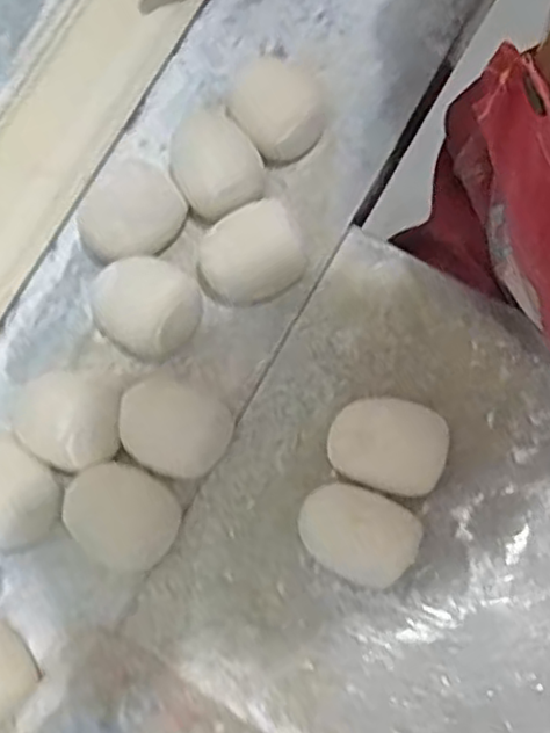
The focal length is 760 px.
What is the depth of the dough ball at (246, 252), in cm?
47.5
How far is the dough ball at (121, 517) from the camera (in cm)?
44.6
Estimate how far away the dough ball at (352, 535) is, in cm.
44.0
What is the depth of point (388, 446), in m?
0.440
